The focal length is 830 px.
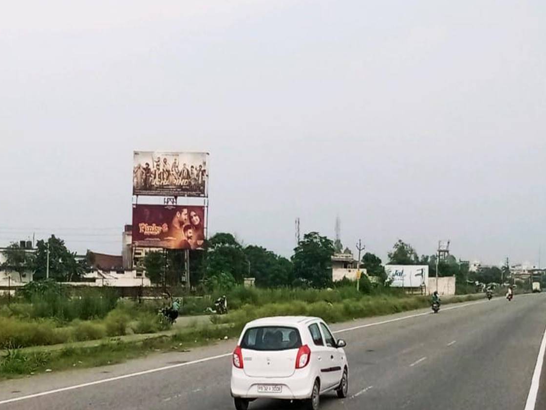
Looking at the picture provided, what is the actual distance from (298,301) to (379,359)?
89.6ft

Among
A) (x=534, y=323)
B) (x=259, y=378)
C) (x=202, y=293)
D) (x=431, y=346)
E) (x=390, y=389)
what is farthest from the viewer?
(x=202, y=293)

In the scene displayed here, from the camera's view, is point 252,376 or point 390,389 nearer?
point 252,376

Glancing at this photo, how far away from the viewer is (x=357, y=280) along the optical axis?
78.5 m

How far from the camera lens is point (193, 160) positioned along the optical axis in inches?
2630

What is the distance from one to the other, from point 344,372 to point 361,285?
63847 mm

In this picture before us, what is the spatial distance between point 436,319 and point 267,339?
126ft

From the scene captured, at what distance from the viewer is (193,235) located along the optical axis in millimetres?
64076

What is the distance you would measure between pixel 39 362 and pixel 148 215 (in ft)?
142

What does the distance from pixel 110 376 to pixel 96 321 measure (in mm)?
14196

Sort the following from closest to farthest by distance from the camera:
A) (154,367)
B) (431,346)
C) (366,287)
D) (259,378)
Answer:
(259,378)
(154,367)
(431,346)
(366,287)

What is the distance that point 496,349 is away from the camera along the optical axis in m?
28.8

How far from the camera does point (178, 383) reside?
60.0 ft

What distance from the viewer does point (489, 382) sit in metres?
19.0

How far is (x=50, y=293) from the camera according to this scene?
38.0m

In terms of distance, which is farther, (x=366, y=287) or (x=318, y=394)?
(x=366, y=287)

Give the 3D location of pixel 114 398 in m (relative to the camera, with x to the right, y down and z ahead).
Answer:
(-2.96, 3.61, 15.60)

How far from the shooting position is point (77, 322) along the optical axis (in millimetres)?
33384

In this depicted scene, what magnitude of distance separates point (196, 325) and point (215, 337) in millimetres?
3824

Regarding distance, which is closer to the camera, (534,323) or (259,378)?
(259,378)

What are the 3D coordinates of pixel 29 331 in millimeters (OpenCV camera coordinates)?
(-7977, 4149, 27430)

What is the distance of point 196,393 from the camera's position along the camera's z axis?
16536 mm

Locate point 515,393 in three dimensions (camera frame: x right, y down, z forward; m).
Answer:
(4.97, 3.88, 17.12)
